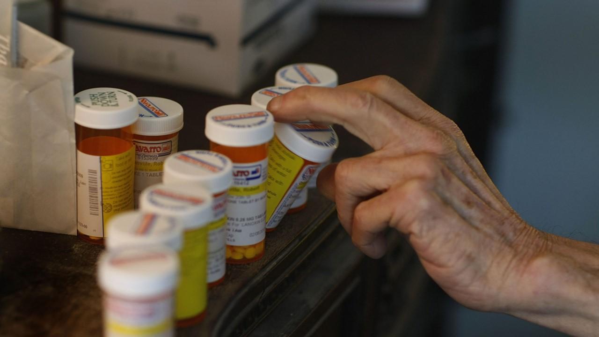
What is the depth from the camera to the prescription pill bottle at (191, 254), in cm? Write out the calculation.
Edges: (155, 184), (199, 318)
Physical size parallel to the image plane ≈ 7.3 cm
Size in pixels = √((199 - 155)² + (318 - 184)²) = 141 px
Focal length ≈ 1460 px
Distance = focal length × physical size / size in pixels = 1460 × 7.3 / 141 = 75.6 cm
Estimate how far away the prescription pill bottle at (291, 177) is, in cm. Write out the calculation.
Edges: (276, 122), (272, 229)
Physical size parallel to the image plane ≈ 6.1 cm
Size in pixels = √((276 - 272)² + (229 - 122)²) = 107 px
Distance = focal length × physical size / size in pixels = 1460 × 6.1 / 107 = 83.2 cm
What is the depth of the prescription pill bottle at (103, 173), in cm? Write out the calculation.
Edges: (102, 87), (102, 239)
Physical size parallel to the image plane ≈ 8.6 cm
Size in pixels = 239 - 87 = 152 px
Distance = focal length × physical size / size in pixels = 1460 × 8.6 / 152 = 82.6 cm
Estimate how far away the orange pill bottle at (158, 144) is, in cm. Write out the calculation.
Edges: (151, 96), (136, 205)
Physical size parallel to the image plane ≈ 6.3 cm
Size in pixels = √((151 - 136)² + (205 - 96)²) = 110 px
Distance = focal length × physical size / size in pixels = 1460 × 6.3 / 110 = 83.6 cm
